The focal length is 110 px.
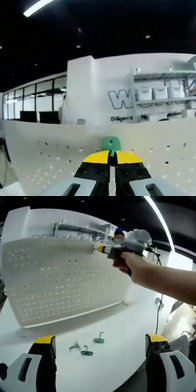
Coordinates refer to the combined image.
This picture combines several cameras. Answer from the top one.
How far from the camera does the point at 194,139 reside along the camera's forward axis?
9.8 cm

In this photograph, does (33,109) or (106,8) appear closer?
(106,8)

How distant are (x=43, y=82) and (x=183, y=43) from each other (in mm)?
4900

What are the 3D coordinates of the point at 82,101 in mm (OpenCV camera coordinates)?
(-366, 79, 2609)

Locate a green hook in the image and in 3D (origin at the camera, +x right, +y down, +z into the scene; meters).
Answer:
[111,143], at (0.015, 0.057, 0.126)

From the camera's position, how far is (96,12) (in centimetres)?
147.6

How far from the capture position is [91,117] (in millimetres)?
2514

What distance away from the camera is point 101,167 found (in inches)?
2.89

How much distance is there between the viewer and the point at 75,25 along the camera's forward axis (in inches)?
70.27

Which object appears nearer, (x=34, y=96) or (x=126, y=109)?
(x=126, y=109)

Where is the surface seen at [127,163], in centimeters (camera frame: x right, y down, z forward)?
(2.3, 5.5, 7.6)

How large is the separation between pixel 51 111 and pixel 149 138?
3.350 meters

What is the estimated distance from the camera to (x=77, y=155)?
15.1 cm

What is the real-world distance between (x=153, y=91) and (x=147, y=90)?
5.51 inches

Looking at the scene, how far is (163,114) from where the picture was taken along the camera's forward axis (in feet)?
6.347

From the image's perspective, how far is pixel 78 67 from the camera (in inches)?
108.66

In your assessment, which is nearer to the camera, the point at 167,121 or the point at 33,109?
the point at 167,121

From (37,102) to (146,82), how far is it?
4074 millimetres

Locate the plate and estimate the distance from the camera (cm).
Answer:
(187,148), 10.1 cm
